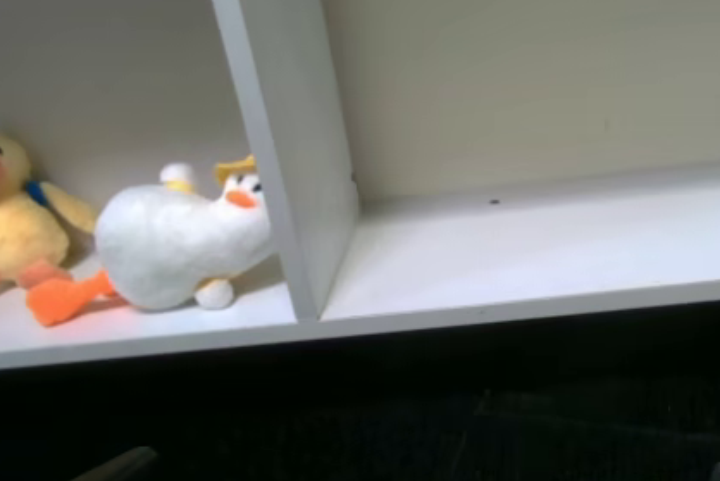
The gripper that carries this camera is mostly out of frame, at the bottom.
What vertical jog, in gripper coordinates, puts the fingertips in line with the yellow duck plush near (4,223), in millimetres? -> down by 72 mm
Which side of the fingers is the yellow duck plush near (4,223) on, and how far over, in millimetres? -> left by 311 mm
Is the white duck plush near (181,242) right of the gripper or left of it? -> left
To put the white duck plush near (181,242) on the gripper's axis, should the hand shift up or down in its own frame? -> down
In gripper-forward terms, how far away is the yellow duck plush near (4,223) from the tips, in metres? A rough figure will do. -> 0.29 m
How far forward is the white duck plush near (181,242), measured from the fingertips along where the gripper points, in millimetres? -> 226 mm
